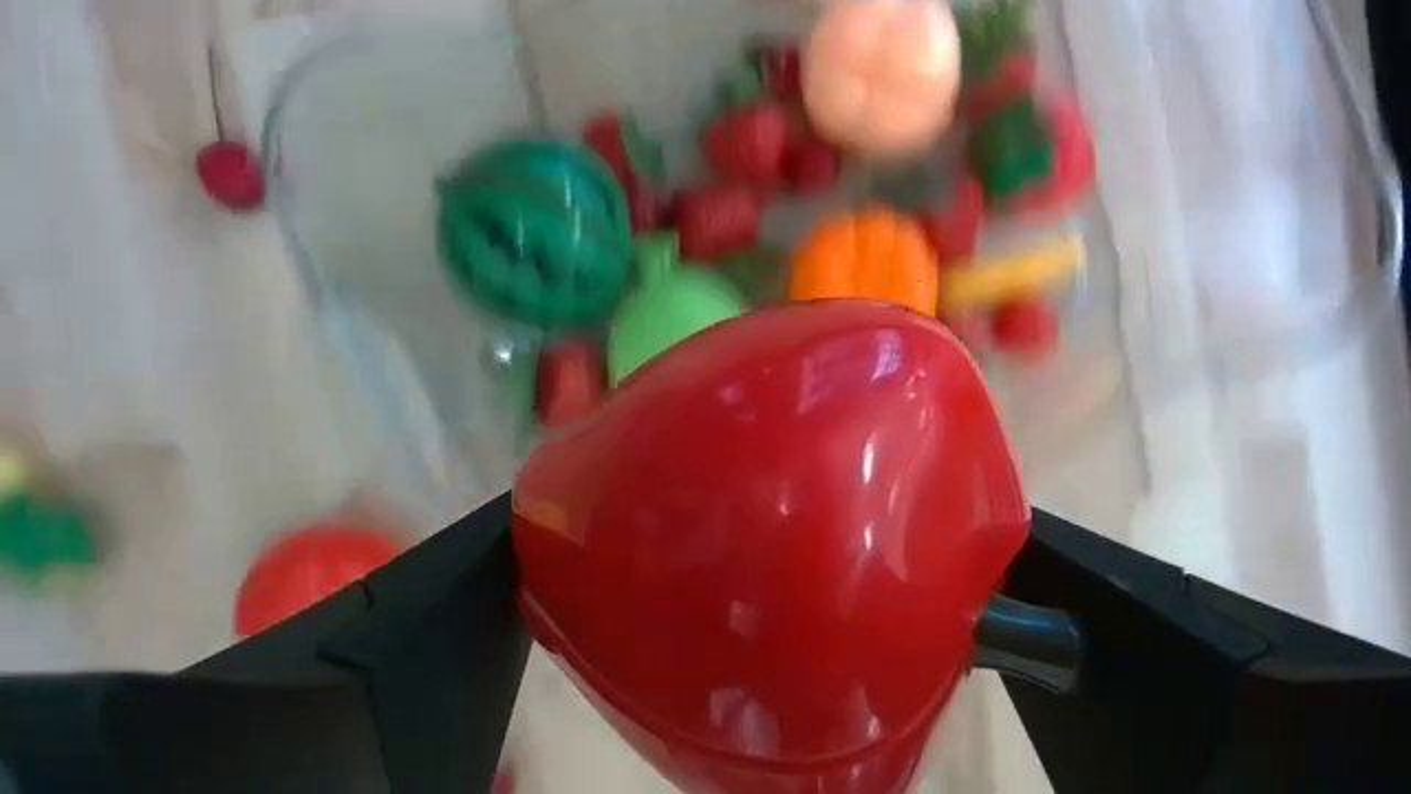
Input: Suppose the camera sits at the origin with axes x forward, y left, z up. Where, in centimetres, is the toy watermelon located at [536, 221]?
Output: (20.4, 4.7, 4.9)
